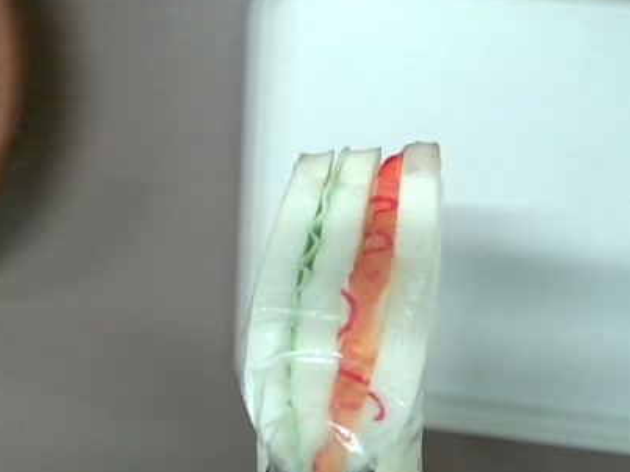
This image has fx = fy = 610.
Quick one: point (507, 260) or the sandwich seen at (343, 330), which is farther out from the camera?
Point (507, 260) lies farther out.

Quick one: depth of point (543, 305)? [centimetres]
Somewhere near 35.6 cm.

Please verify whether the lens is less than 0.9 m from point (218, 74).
yes

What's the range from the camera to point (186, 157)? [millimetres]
Somewhere near 380 mm.

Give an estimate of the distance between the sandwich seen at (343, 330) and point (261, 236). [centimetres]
My estimate is 24.0 cm.

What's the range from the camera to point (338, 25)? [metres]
I'd say 0.349 m.

